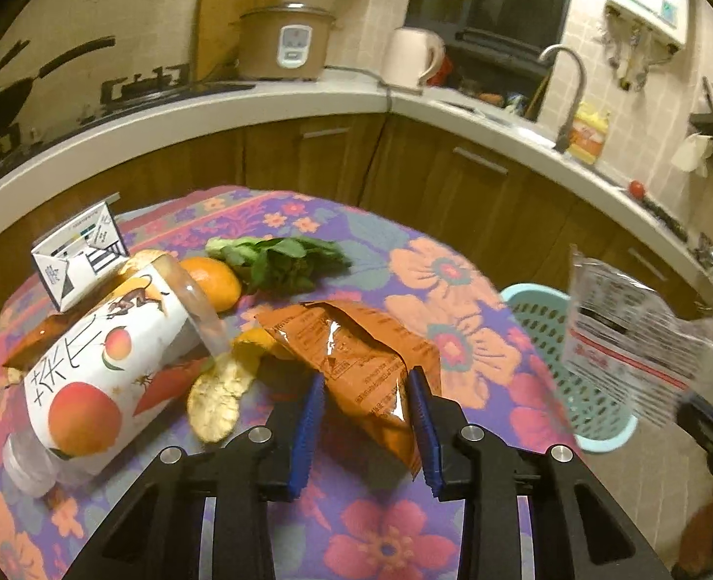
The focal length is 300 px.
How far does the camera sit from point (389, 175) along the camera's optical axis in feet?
2.719

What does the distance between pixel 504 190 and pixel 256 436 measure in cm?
75.1

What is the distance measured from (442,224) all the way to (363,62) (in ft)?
2.625

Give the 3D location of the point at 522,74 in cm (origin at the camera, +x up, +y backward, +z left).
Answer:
(89.4, -85.5, -66.2)

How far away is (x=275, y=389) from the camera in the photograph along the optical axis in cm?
17.7

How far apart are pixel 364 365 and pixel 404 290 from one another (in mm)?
146

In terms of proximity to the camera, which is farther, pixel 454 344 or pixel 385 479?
pixel 454 344

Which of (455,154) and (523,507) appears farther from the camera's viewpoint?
(455,154)

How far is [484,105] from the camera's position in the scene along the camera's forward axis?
100.4 cm

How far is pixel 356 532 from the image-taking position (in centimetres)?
12.1

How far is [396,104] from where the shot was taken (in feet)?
2.249

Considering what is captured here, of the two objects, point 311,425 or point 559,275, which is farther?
point 559,275

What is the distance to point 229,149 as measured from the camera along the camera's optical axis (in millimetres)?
425

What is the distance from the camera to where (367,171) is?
0.786m

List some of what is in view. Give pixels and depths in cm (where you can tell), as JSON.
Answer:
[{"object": "fruit-printed bottle", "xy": [104, 366]}, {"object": "small white carton", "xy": [79, 253]}, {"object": "orange snack wrapper", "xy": [354, 351], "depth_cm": 12.7}, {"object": "basket", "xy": [540, 317], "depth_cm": 42.5}, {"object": "flowered tablecloth", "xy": [417, 283], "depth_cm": 26.8}]

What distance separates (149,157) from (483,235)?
758 mm

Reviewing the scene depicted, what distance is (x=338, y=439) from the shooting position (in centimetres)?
16.0

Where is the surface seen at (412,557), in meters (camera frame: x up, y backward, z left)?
(-0.142, -0.111, -0.029)
